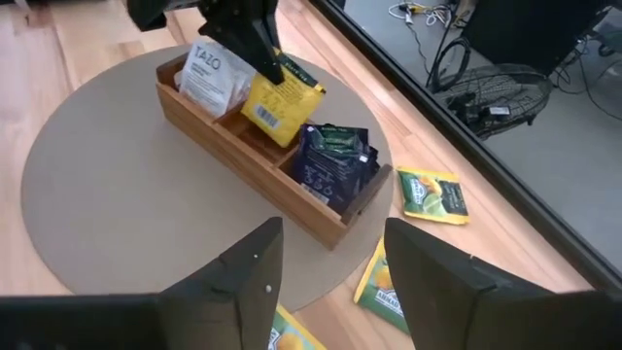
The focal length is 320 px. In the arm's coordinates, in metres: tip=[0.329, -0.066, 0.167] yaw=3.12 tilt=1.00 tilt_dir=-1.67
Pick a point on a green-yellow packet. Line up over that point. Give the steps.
Green-yellow packet: pixel (290, 336)
Where the gripper would land: (294, 330)
Error right in the image ≈ -0.004 m
Error up in the image ≈ -0.005 m
Image right, in the arm's axes = (cos(yaw), sin(yaw)) = (cos(3.12), sin(3.12)) = (-1.000, 0.022)
Image up, in the arm's axes = (-sin(yaw), cos(yaw)) = (-0.022, -1.000)
Move = error right * image right + error up * image up = -0.004 * (-1.000, 0.022) + (-0.005) * (-0.022, -1.000) = (0.004, 0.005) m
Target = tip + move = (0.329, -0.066) + (0.004, 0.005) = (0.333, -0.061) m
Length of the move = sqrt(0.004^2 + 0.005^2) = 0.006 m
Lined up to begin with (within 0.02 m)? 0.006 < 0.02, so yes
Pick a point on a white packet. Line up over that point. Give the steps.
White packet: pixel (217, 74)
Where the gripper would land: (294, 330)
Error right in the image ≈ -0.090 m
Error up in the image ≈ 0.212 m
Image right, in the arm's axes = (cos(yaw), sin(yaw)) = (cos(3.12), sin(3.12)) = (-1.000, 0.022)
Image up, in the arm's axes = (-sin(yaw), cos(yaw)) = (-0.022, -1.000)
Move = error right * image right + error up * image up = -0.090 * (-1.000, 0.022) + 0.212 * (-0.022, -1.000) = (0.085, -0.214) m
Target = tip + move = (0.329, -0.066) + (0.085, -0.214) = (0.414, -0.280) m
Length of the move = sqrt(0.085^2 + (-0.214)^2) = 0.230 m
Lined up to begin with (within 0.02 m)? 0.230 >= 0.02, so no
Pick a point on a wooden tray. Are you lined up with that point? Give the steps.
Wooden tray: pixel (227, 135)
Where the gripper would land: (294, 330)
Error right in the image ≈ -0.073 m
Error up in the image ≈ 0.157 m
Image right, in the arm's axes = (cos(yaw), sin(yaw)) = (cos(3.12), sin(3.12)) = (-1.000, 0.022)
Image up, in the arm's axes = (-sin(yaw), cos(yaw)) = (-0.022, -1.000)
Move = error right * image right + error up * image up = -0.073 * (-1.000, 0.022) + 0.157 * (-0.022, -1.000) = (0.070, -0.159) m
Target = tip + move = (0.329, -0.066) + (0.070, -0.159) = (0.399, -0.225) m
Length of the move = sqrt(0.070^2 + (-0.159)^2) = 0.174 m
Lined up (within 0.02 m)? 0.174 >= 0.02, so no
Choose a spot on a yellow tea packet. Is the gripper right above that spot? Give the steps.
Yellow tea packet: pixel (279, 106)
Where the gripper would land: (294, 330)
Error right in the image ≈ -0.027 m
Error up in the image ≈ 0.184 m
Image right, in the arm's axes = (cos(yaw), sin(yaw)) = (cos(3.12), sin(3.12)) = (-1.000, 0.022)
Image up, in the arm's axes = (-sin(yaw), cos(yaw)) = (-0.022, -1.000)
Move = error right * image right + error up * image up = -0.027 * (-1.000, 0.022) + 0.184 * (-0.022, -1.000) = (0.023, -0.185) m
Target = tip + move = (0.329, -0.066) + (0.023, -0.185) = (0.352, -0.251) m
Length of the move = sqrt(0.023^2 + (-0.185)^2) = 0.186 m
Lined up (within 0.02 m)? 0.186 >= 0.02, so no
